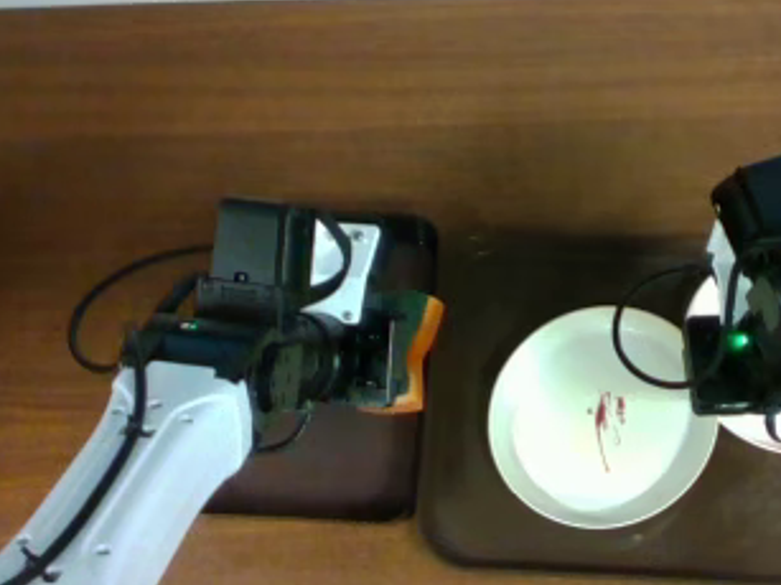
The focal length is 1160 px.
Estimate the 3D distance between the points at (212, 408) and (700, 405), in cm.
35.1
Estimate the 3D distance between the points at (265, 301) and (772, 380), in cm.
33.2
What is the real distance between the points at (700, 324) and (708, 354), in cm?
2.3
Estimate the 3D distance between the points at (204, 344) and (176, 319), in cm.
3.1
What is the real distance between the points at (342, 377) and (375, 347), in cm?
3.0
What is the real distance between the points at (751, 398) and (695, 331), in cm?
5.9
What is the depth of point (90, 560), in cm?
47.8
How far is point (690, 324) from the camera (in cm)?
80.6
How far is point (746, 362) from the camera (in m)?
0.774
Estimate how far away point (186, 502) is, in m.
0.555
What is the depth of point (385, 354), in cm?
77.4
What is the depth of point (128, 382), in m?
0.580
